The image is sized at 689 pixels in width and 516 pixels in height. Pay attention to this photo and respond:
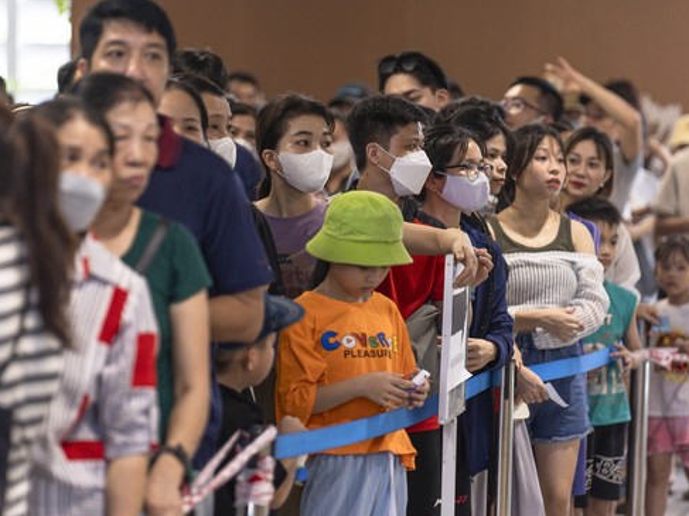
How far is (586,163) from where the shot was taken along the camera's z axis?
13540 millimetres

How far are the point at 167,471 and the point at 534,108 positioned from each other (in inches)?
409

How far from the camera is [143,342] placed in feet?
18.5

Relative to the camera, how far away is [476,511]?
10.9m

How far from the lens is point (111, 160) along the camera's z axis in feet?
19.0

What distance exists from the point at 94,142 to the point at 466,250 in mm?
3441

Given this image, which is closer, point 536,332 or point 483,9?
point 536,332

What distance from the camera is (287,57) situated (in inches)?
895

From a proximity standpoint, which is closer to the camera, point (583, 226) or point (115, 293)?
point (115, 293)

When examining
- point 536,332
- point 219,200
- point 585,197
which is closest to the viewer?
point 219,200

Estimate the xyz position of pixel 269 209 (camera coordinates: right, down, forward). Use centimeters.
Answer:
(-24, -16, 1022)

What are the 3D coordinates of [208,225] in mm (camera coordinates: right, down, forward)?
(-275, -66, 6362)

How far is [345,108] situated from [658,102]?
16.0ft

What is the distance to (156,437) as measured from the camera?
5820mm

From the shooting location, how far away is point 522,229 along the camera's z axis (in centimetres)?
1117

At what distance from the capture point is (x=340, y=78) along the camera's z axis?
22661 millimetres

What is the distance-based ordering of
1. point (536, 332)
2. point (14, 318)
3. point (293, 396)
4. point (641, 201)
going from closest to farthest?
point (14, 318) < point (293, 396) < point (536, 332) < point (641, 201)

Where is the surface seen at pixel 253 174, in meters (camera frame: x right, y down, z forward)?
(-0.31, -0.29, 10.83)

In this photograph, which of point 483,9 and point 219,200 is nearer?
point 219,200

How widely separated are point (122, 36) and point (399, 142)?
12.5 feet

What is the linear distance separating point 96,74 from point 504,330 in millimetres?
4301

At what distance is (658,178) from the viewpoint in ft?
69.6

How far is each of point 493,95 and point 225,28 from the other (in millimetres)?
2006
